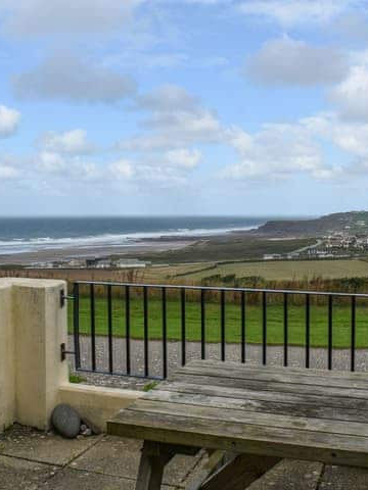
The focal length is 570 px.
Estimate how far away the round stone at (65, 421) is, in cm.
489.1
